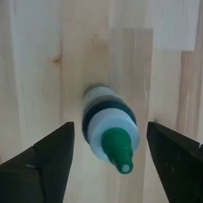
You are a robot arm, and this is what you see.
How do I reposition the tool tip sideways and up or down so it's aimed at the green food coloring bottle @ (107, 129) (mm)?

left 5, up 9

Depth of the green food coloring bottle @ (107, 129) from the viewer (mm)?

93

